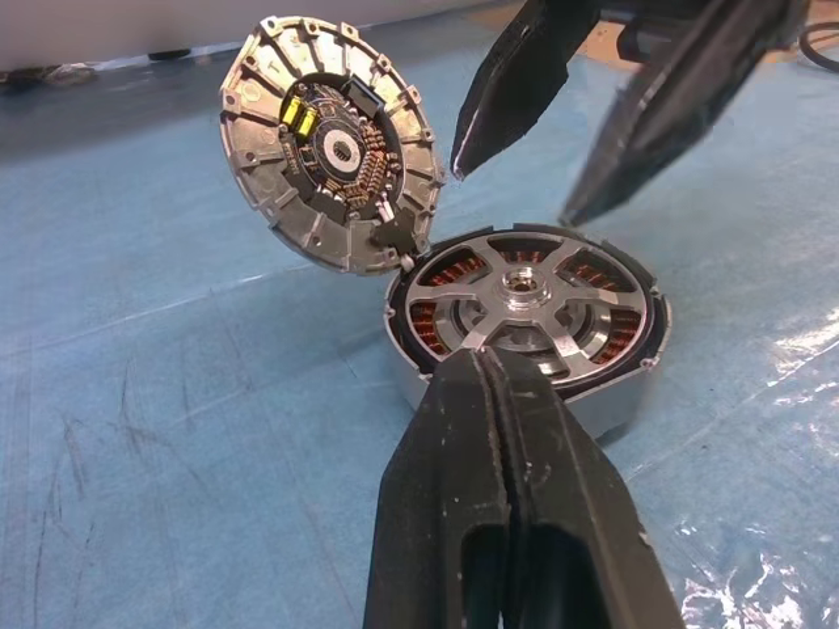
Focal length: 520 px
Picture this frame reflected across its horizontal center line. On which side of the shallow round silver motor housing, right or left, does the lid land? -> Left
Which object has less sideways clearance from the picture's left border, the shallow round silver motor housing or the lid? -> The lid
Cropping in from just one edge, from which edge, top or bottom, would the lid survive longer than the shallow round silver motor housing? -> Bottom
